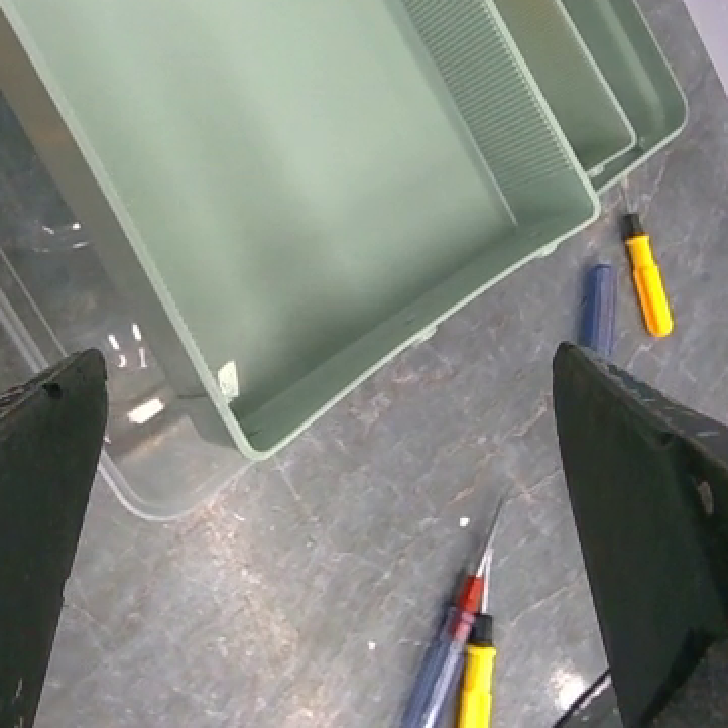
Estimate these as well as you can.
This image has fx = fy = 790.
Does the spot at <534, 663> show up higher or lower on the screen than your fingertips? lower
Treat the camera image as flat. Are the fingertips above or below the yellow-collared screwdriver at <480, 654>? above
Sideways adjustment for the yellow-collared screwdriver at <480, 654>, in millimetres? right by 90 mm
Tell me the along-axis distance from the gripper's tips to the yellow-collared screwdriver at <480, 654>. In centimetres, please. 4.9 cm
